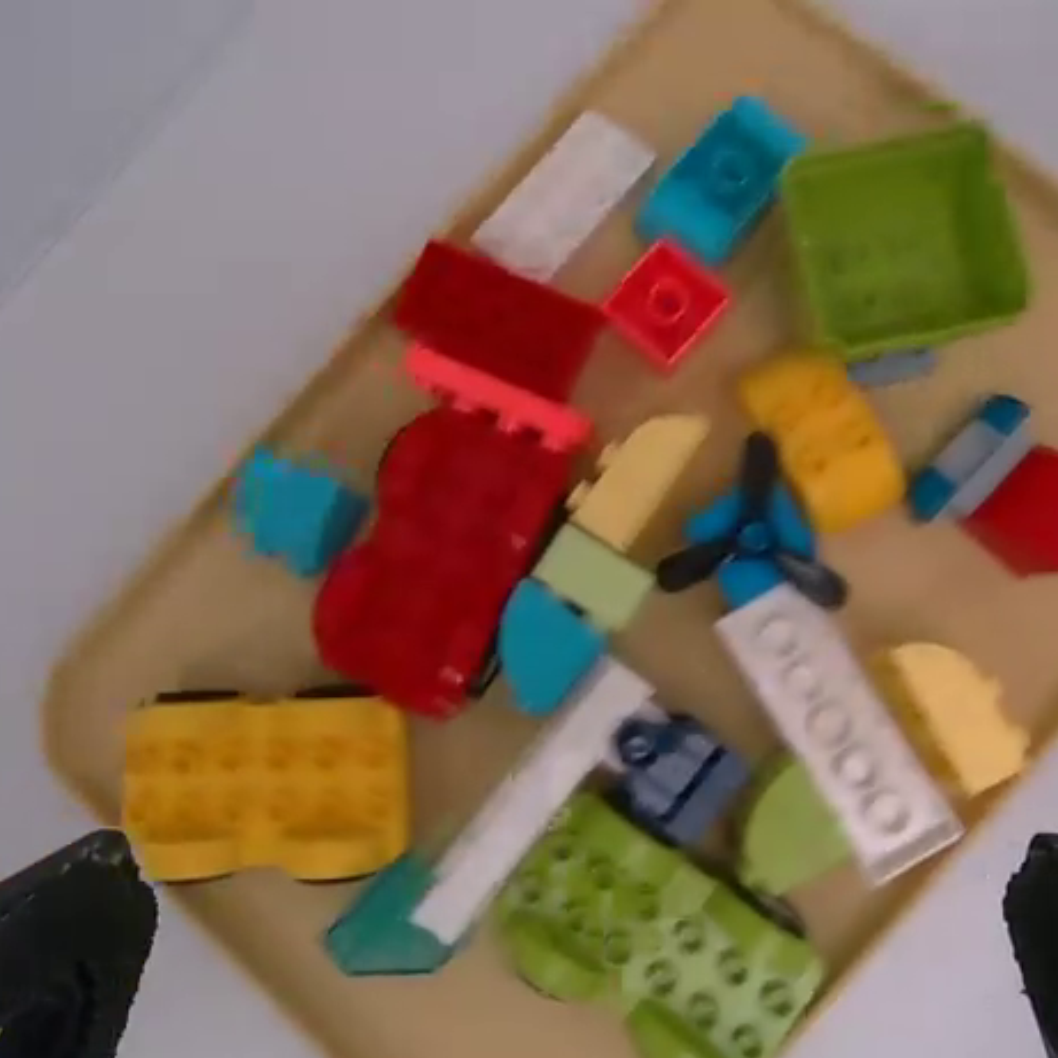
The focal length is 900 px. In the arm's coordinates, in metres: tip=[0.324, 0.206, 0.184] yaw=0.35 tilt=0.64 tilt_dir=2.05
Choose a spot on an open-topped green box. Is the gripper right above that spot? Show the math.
Open-topped green box: pixel (905, 237)
Going straight down, the gripper lands at: (631, 778)
Gap right in the picture: about 0.089 m
Gap up in the picture: about 0.165 m
Picture right, in the arm's axes = (cos(yaw), sin(yaw)) = (cos(0.35), sin(0.35)) = (0.939, 0.343)
Picture up, in the arm's axes = (-sin(yaw), cos(yaw)) = (-0.343, 0.939)
Move = gap right * picture right + gap up * picture up = 0.089 * (0.939, 0.343) + 0.165 * (-0.343, 0.939) = (0.027, 0.185) m
Goal = tip + move = (0.324, 0.206) + (0.027, 0.185) = (0.351, 0.391) m
Distance to move = sqrt(0.027^2 + 0.185^2) = 0.187 m
Lined up (within 0.02 m)? 0.187 >= 0.02, so no
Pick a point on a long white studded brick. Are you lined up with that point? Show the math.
Long white studded brick: pixel (841, 724)
Going straight down, the gripper lands at: (631, 778)
Gap right in the picture: about 0.067 m
Gap up in the picture: about 0.016 m
Picture right, in the arm's axes = (cos(yaw), sin(yaw)) = (cos(0.35), sin(0.35)) = (0.939, 0.343)
Picture up, in the arm's axes = (-sin(yaw), cos(yaw)) = (-0.343, 0.939)
Move = gap right * picture right + gap up * picture up = 0.067 * (0.939, 0.343) + 0.016 * (-0.343, 0.939) = (0.057, 0.038) m
Goal = tip + move = (0.324, 0.206) + (0.057, 0.038) = (0.381, 0.244) m
Distance to move = sqrt(0.057^2 + 0.038^2) = 0.069 m
Lined up (within 0.02 m)? 0.069 >= 0.02, so no
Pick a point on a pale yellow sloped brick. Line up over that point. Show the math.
Pale yellow sloped brick: pixel (639, 480)
Going straight down, the gripper lands at: (631, 778)
Gap right in the picture: about 0.004 m
Gap up in the picture: about 0.093 m
Picture right, in the arm's axes = (cos(yaw), sin(yaw)) = (cos(0.35), sin(0.35)) = (0.939, 0.343)
Picture up, in the arm's axes = (-sin(yaw), cos(yaw)) = (-0.343, 0.939)
Move = gap right * picture right + gap up * picture up = 0.004 * (0.939, 0.343) + 0.093 * (-0.343, 0.939) = (-0.028, 0.089) m
Goal = tip + move = (0.324, 0.206) + (-0.028, 0.089) = (0.296, 0.295) m
Distance to move = sqrt((-0.028)^2 + 0.089^2) = 0.093 m
Lined up already (within 0.02 m)? 0.093 >= 0.02, so no
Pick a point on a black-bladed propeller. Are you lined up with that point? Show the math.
Black-bladed propeller: pixel (753, 529)
Going straight down, the gripper lands at: (631, 778)
Gap right in the picture: about 0.040 m
Gap up in the picture: about 0.078 m
Picture right, in the arm's axes = (cos(yaw), sin(yaw)) = (cos(0.35), sin(0.35)) = (0.939, 0.343)
Picture up, in the arm's axes = (-sin(yaw), cos(yaw)) = (-0.343, 0.939)
Move = gap right * picture right + gap up * picture up = 0.040 * (0.939, 0.343) + 0.078 * (-0.343, 0.939) = (0.011, 0.087) m
Goal = tip + move = (0.324, 0.206) + (0.011, 0.087) = (0.335, 0.293) m
Distance to move = sqrt(0.011^2 + 0.087^2) = 0.088 m
Lined up (within 0.02 m)? 0.088 >= 0.02, so no
